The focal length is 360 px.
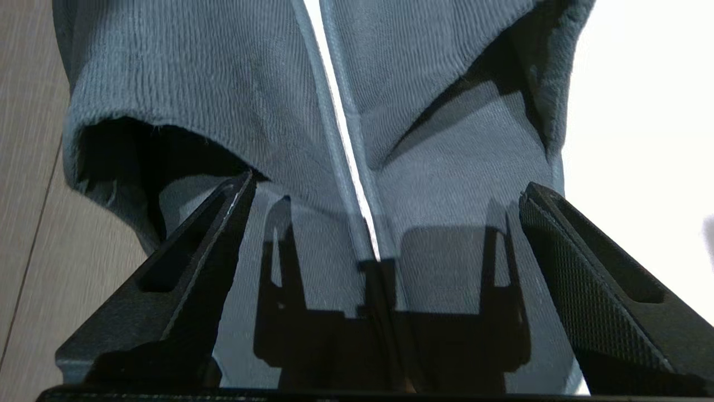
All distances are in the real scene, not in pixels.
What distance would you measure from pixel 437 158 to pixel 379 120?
0.030 m

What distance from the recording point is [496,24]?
10.7 centimetres

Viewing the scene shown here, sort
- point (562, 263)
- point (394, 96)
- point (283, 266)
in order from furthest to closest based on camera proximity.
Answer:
point (394, 96) → point (283, 266) → point (562, 263)

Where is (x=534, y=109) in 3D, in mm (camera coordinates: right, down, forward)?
(75, -41, 154)

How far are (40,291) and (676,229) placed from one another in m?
0.293

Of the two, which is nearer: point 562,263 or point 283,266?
point 562,263

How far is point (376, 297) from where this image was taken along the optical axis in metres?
0.104

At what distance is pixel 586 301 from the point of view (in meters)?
0.063

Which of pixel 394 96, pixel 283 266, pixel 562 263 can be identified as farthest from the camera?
pixel 394 96

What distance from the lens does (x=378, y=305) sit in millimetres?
104

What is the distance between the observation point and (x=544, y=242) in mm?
77

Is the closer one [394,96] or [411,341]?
[411,341]

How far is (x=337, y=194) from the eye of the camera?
15.5cm

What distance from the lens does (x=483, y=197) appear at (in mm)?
152

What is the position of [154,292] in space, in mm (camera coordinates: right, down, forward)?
(-31, 13, 54)

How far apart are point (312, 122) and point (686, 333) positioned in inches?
5.22

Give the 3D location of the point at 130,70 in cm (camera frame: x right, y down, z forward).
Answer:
(-6.3, -3.7, 9.9)

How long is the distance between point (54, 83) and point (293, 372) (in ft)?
0.578

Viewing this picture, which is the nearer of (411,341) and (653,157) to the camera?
(411,341)

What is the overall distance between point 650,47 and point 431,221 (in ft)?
0.471

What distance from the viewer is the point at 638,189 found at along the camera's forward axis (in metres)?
0.170

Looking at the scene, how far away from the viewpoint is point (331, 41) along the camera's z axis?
0.168 meters

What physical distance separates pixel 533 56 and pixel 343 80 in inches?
3.11
